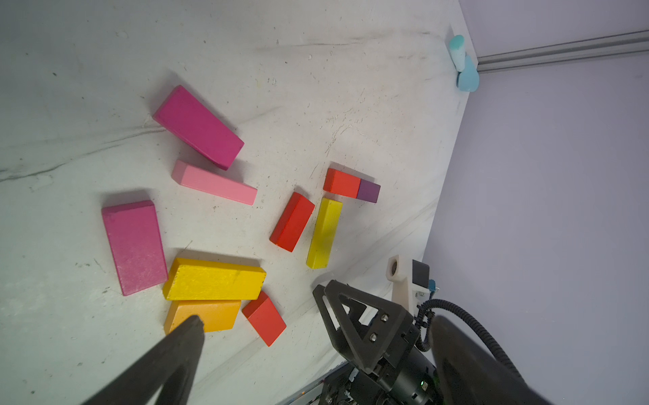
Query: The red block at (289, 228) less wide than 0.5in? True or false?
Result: false
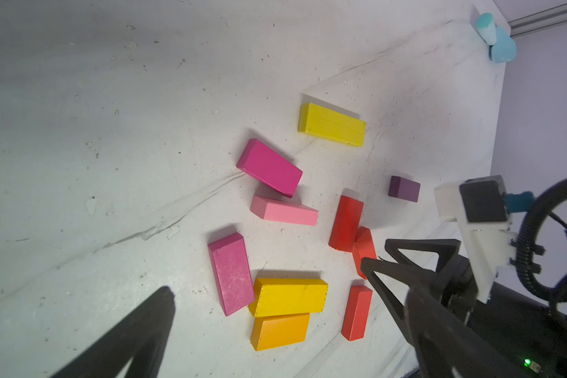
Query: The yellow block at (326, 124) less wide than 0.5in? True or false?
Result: false
